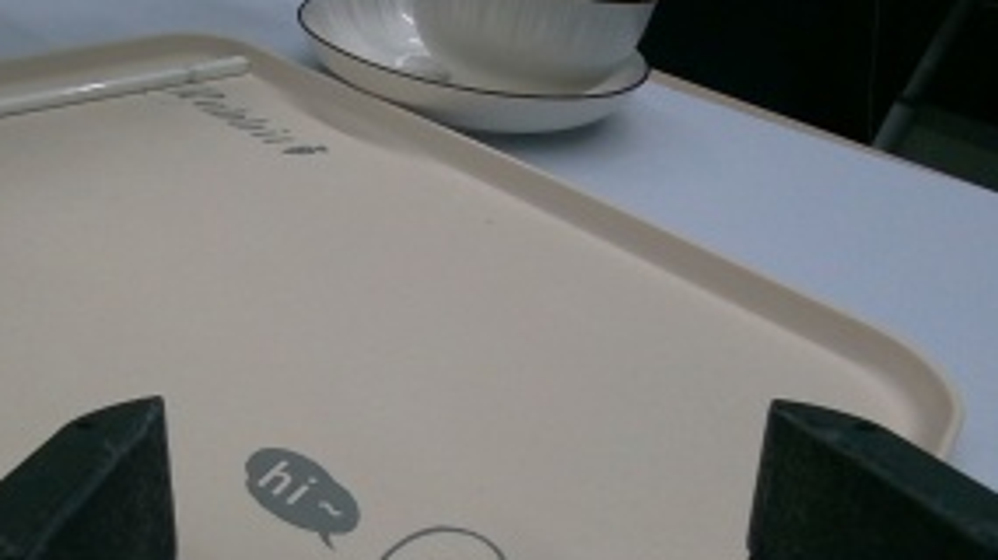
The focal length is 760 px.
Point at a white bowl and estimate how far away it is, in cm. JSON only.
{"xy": [537, 29], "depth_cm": 32.3}
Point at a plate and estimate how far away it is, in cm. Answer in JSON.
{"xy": [355, 15], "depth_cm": 43.0}
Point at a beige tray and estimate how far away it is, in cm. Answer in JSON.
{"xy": [236, 243], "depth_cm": 26.4}
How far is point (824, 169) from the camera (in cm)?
38.7
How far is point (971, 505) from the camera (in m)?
0.074
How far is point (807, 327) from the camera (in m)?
0.258
